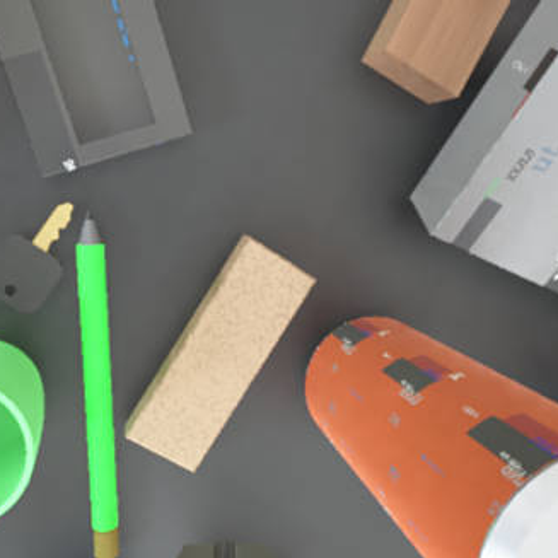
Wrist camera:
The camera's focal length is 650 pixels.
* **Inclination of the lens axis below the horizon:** 74°
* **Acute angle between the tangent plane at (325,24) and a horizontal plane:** 0°
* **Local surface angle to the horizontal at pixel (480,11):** 0°
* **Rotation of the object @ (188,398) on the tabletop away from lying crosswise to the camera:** 57°
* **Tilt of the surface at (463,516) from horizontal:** 90°
